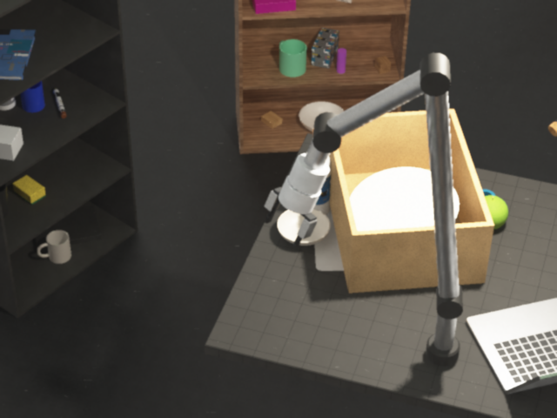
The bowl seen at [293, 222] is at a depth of 10 ft.
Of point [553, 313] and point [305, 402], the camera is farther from point [305, 402].
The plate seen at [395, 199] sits 10 ft from the camera.
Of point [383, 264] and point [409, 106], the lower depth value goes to point [383, 264].
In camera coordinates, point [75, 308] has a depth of 14 ft.
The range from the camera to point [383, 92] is 8 ft.
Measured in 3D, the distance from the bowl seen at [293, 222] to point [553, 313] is 2 ft.
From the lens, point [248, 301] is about 10 ft away.
